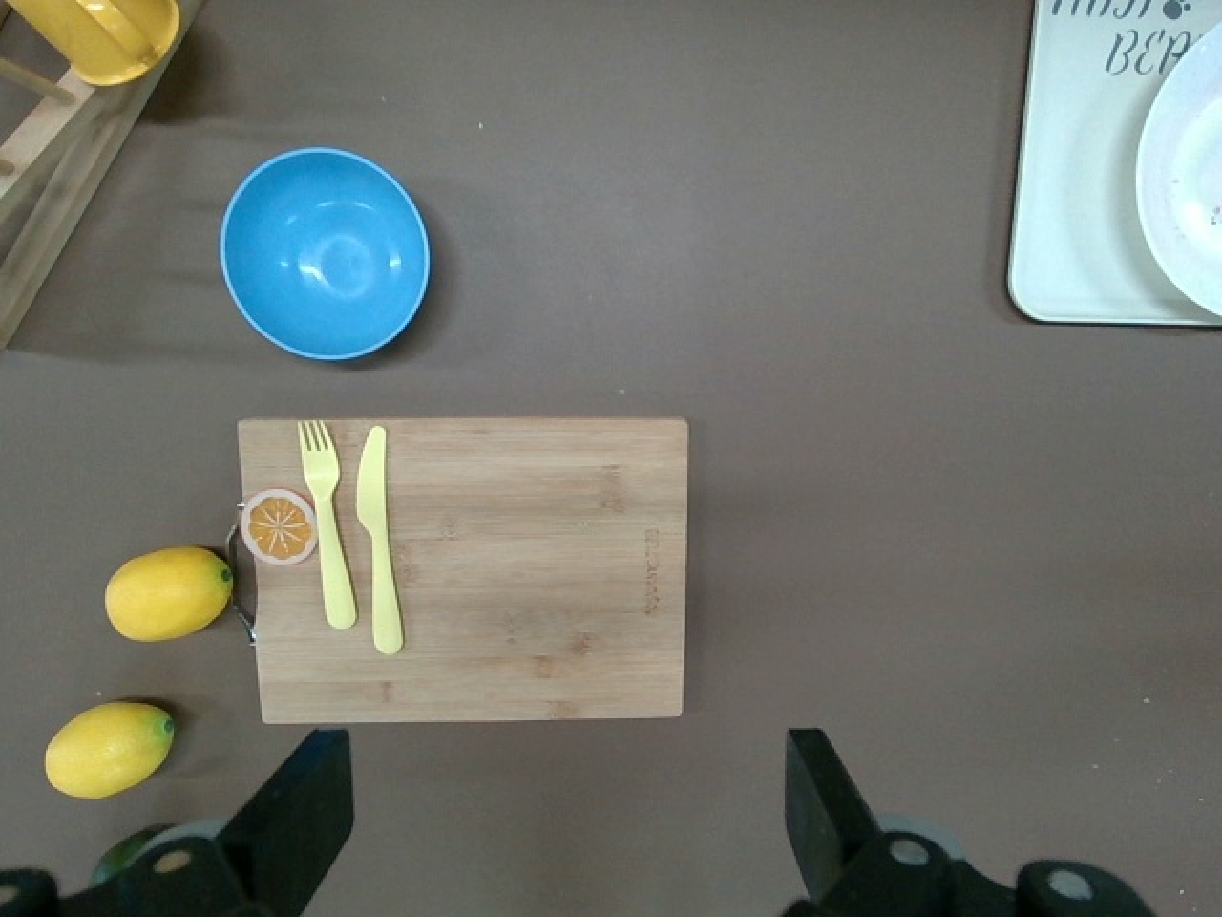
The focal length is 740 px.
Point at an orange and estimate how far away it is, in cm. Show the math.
Location: (277, 516)
Opposite edges: (241, 527), (316, 527)
Size in pixels = 316 - 241 = 75 px
True size ≈ 5.6 cm
Depth = focal length × true size / size in pixels = 740 × 5.6 / 75 = 55.3 cm
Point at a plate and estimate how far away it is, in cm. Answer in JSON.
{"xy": [1180, 134], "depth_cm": 54.9}
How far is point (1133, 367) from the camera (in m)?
0.575
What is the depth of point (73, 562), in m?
0.559
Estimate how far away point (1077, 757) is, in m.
0.623
